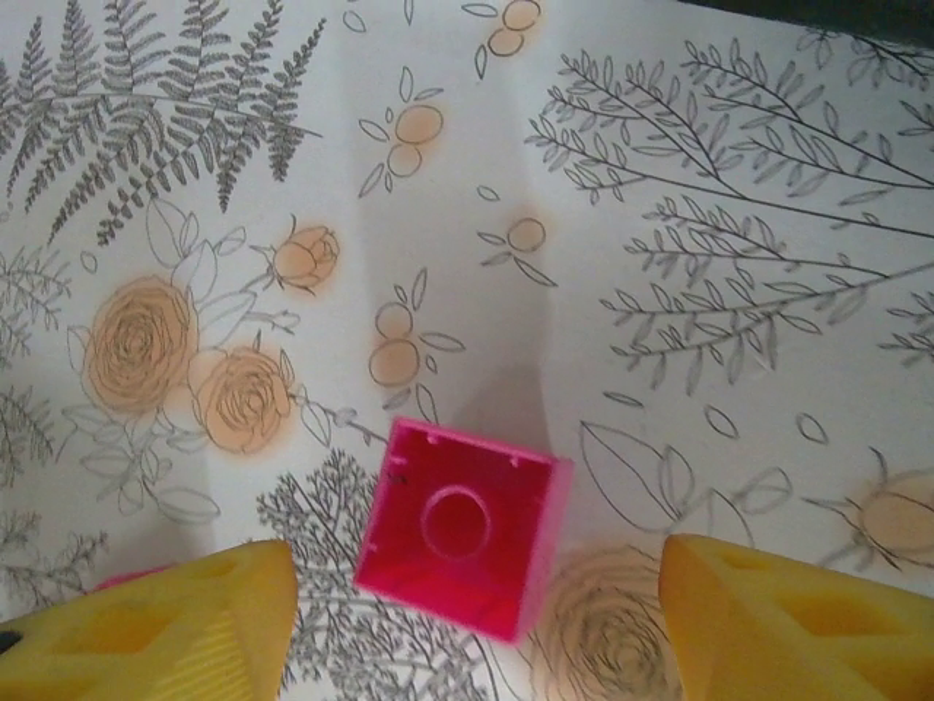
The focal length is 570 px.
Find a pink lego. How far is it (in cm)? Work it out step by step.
Location: (469, 510)
Edge pixels: (440, 617), (487, 440)
Span in the image = √((487 - 440)² + (617 - 440)²) = 183 px
Real span ≈ 3.1 cm
Depth = focal length · real span / span in the image = 570 · 3.1 / 183 = 9.7 cm
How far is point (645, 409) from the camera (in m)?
0.115
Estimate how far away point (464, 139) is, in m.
0.139
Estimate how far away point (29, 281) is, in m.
0.179
